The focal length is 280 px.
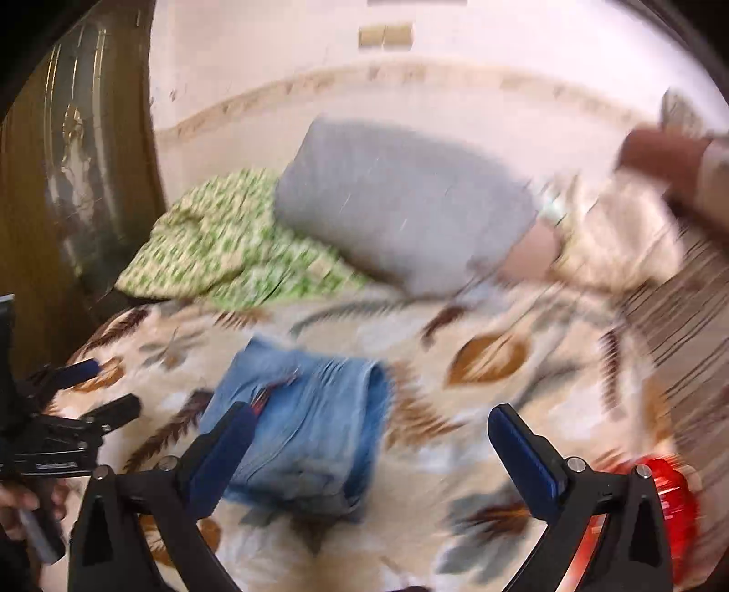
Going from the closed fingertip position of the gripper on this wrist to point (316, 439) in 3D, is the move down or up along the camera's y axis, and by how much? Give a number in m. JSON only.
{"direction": "down", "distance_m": 0.078}

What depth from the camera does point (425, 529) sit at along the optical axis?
216 mm

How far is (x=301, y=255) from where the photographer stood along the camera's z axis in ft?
1.95

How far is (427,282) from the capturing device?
19.95 inches

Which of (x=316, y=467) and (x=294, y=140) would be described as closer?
(x=316, y=467)

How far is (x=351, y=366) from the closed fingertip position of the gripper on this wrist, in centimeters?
17.4

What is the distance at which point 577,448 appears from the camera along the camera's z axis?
261mm

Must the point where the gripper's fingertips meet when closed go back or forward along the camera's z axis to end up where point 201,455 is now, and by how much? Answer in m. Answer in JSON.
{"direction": "back", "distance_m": 0.060}

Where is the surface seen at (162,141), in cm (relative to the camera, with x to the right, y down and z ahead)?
(-93.8, -81.4, 80.9)

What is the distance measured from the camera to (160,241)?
1.886ft

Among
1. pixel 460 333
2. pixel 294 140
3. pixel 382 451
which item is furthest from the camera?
pixel 294 140

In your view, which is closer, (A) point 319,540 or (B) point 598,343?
(A) point 319,540

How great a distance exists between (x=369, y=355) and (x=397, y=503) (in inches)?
9.31

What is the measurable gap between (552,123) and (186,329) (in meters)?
1.16

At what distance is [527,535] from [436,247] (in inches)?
18.53

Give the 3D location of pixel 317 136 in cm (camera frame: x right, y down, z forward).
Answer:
(-14.0, -49.9, 63.1)

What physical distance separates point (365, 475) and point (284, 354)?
0.18m

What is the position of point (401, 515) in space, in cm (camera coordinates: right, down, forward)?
(3.3, 19.8, 23.4)

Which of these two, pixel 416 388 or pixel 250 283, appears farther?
pixel 250 283

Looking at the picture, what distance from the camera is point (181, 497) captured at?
0.172ft

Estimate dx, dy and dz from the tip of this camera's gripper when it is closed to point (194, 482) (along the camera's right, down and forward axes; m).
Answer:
(-0.051, 0.010, -0.071)

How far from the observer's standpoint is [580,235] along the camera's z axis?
1.641 feet

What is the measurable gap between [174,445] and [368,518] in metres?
0.28

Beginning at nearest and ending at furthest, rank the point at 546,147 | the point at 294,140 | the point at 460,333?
the point at 460,333 < the point at 546,147 < the point at 294,140

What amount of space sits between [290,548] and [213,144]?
1280 millimetres

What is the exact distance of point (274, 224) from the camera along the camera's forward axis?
2.015 feet

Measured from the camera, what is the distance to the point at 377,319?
1.662ft
